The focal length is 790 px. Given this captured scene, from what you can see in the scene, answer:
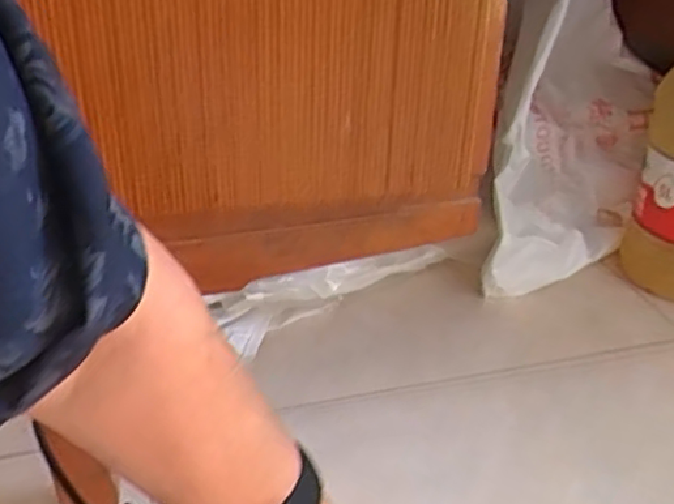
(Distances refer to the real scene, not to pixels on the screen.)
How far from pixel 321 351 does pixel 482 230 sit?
30.8 centimetres

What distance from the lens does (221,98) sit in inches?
18.72

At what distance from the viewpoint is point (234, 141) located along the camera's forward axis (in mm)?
485

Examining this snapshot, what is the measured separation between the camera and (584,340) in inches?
35.12

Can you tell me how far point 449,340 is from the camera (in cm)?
88.6

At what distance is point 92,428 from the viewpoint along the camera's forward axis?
0.330 metres

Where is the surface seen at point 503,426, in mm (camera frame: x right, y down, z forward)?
(163, 171, 766)

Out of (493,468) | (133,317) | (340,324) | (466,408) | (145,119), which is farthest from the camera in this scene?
(340,324)

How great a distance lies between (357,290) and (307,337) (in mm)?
105

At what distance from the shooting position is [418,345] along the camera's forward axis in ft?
2.850

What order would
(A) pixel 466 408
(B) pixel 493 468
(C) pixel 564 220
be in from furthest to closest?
(C) pixel 564 220, (A) pixel 466 408, (B) pixel 493 468

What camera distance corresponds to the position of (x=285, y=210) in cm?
51.7

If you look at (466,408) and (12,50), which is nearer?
(12,50)

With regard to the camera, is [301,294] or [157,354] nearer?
[157,354]

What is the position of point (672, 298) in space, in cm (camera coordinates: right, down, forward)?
(42.2, 5.9, 98.9)

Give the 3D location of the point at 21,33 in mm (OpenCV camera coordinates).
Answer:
(-97, -67, 247)

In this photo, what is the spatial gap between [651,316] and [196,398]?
76.1 cm

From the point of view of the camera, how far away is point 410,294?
96.1 centimetres

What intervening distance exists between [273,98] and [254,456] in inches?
8.90

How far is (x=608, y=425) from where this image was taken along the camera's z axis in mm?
768

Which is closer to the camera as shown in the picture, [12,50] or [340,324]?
[12,50]

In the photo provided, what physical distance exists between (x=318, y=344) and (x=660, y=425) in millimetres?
355

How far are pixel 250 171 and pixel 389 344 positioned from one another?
0.412 metres
